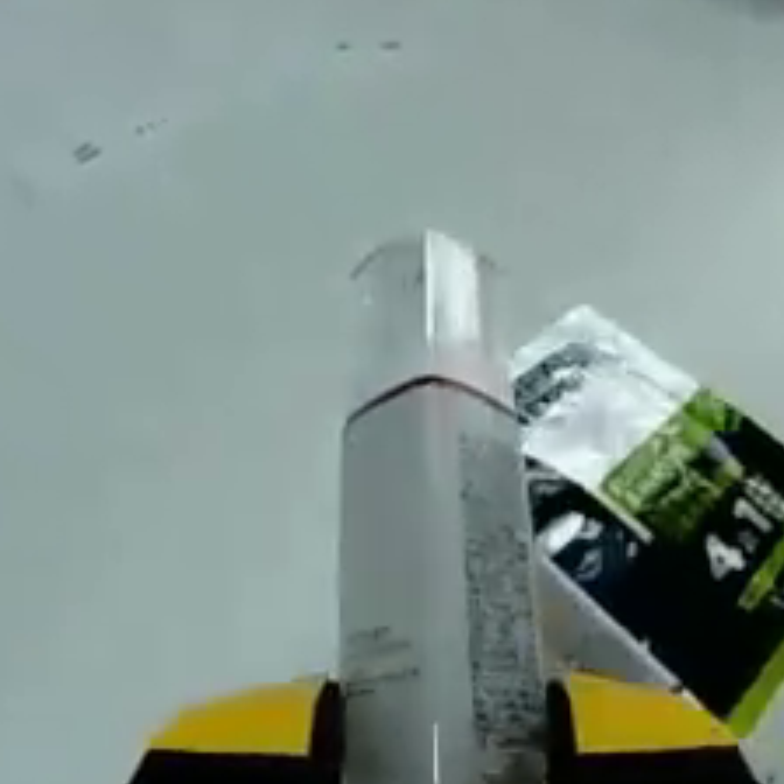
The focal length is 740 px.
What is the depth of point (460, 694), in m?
0.104
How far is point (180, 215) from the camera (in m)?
0.345
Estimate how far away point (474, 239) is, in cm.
34.6
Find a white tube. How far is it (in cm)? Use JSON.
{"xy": [442, 687], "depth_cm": 10.5}
